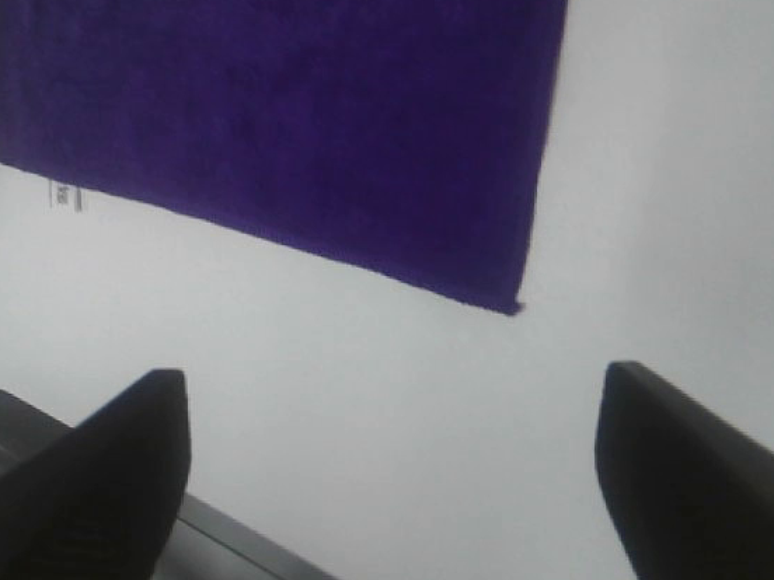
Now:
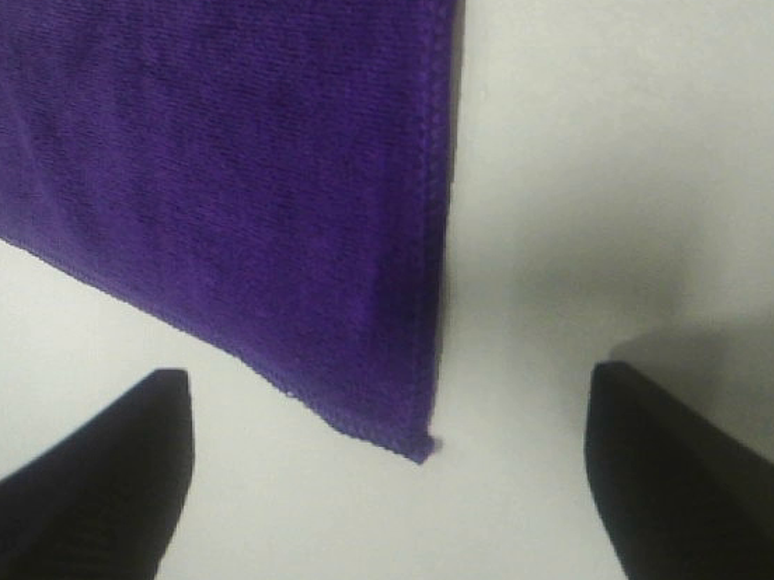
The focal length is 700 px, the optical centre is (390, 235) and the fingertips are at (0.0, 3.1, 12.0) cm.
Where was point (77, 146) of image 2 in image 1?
[271, 138]
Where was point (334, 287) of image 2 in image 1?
[461, 214]
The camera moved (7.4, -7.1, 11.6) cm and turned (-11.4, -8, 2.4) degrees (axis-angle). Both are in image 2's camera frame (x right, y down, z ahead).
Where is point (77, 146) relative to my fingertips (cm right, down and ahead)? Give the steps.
Same point in image 1: (271, 138)
Lens distortion: small
With the camera's turn undone = (271, 138) rotated by (11.4, 8, -2.4) degrees = (360, -4)
Disparity in x = 360 - 77 = 283 px
Pixels from centre = 360 - 390 = -30 px
Depth = (focal length * move right - pixels from centre * move ahead) / disparity = (700 * 7.4 - (-30) * 11.6) / 283 = (5180 - (-348)) / 283 = 5528 / 283 = 19.5 cm
Right of the camera = (x - centre x) * depth / focal length = (77 - 390) * 19.5 / 700 = -8.7 cm
Down from the camera = (y - centre y) * depth / focal length = (146 - 235) * 19.5 / 700 = -2.5 cm
From the fingertips = (right, down, depth) - fingertips = (-8.7, -2.5, 19.5) - (0.0, 3.1, 12.0) = (-8.7, -5.6, 7.5) cm
If I closed now, would that point be between the fingertips? no
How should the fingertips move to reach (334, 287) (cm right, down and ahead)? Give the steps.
Same point in image 1: (461, 214)
Lens distortion: small
With the camera's turn undone = (461, 214) rotated by (11.4, 8, -2.4) degrees = (561, 64)
Disparity in x = 561 - 334 = 227 px
Pixels from centre = 561 - 390 = 171 px
Depth = (focal length * move right - pixels from centre * move ahead) / disparity = (700 * 7.4 - 171 * 11.6) / 227 = (5180 - 1983.6) / 227 = 3196.4 / 227 = 14.1 cm
Right of the camera = (x - centre x) * depth / focal length = (334 - 390) * 14.1 / 700 = -1.1 cm
Down from the camera = (y - centre y) * depth / focal length = (287 - 235) * 14.1 / 700 = 1.0 cm
From the fingertips = (right, down, depth) - fingertips = (-1.1, 1.0, 14.1) - (0.0, 3.1, 12.0) = (-1.1, -2.1, 2.1) cm
If I closed now, would that point be between the fingertips? no
